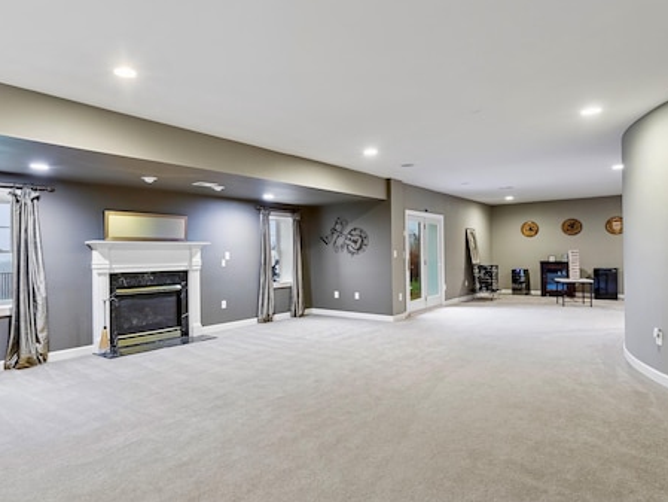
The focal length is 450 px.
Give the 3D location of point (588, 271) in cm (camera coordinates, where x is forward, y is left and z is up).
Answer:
(1198, -618, -51)

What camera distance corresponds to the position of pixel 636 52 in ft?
10.7

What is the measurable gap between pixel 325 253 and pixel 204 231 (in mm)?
2718

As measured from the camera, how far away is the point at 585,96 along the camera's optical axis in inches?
162

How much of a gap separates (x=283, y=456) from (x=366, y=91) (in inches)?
110

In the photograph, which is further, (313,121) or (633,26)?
(313,121)

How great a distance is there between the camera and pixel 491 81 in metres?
3.63

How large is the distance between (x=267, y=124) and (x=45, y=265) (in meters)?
3.14

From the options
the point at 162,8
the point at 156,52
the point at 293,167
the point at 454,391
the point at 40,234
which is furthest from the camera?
the point at 293,167

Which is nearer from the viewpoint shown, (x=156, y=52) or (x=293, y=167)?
(x=156, y=52)

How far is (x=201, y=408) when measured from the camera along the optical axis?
3566mm

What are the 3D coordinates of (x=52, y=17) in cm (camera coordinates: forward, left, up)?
(231, 153, 127)

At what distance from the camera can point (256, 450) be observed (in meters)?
2.84

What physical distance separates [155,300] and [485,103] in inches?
190

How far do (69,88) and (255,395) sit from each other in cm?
291

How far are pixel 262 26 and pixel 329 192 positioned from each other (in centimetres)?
445

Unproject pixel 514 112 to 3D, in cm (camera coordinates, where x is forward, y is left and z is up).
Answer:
(448, -166, 130)

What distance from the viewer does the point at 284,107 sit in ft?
13.2

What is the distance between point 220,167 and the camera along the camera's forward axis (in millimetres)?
4857

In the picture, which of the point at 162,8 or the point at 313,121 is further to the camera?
the point at 313,121

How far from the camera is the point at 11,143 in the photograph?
335 cm

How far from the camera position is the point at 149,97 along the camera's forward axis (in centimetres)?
355

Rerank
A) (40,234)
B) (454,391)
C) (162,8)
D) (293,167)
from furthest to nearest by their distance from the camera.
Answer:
1. (293,167)
2. (40,234)
3. (454,391)
4. (162,8)
